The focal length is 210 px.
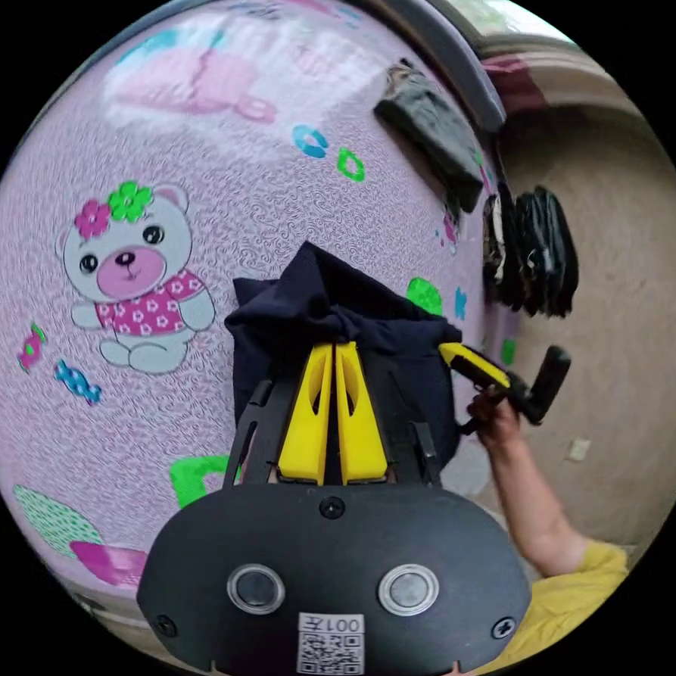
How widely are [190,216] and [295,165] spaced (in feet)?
0.37

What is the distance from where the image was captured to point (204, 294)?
140mm

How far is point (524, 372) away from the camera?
76.8 cm

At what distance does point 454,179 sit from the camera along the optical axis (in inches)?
12.56

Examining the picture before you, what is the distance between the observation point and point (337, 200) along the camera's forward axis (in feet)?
0.67

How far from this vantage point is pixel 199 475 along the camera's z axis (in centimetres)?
14.5

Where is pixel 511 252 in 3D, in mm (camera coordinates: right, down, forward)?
(517, -261, 480)

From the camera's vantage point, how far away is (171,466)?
5.08 inches

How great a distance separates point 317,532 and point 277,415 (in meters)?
0.05

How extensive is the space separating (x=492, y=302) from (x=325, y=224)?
0.83 m

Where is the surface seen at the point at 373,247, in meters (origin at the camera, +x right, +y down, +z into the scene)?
(0.043, -0.110, 0.246)

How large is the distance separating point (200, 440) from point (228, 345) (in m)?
0.09

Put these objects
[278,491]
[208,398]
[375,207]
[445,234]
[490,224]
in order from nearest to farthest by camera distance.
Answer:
[278,491] → [208,398] → [375,207] → [445,234] → [490,224]

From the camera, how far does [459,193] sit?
34.8cm

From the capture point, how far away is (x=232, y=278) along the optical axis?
0.15 meters

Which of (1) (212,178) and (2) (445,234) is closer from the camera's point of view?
(1) (212,178)

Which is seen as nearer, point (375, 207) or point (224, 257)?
point (224, 257)

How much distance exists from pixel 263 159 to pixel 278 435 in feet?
0.71

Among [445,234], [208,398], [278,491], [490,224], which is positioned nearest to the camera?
[278,491]

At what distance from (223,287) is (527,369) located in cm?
117.3

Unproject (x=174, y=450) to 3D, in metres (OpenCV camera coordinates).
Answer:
(-0.138, 0.093, 0.132)

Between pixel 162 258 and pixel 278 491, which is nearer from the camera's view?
pixel 278 491

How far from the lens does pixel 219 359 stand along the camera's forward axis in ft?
0.51
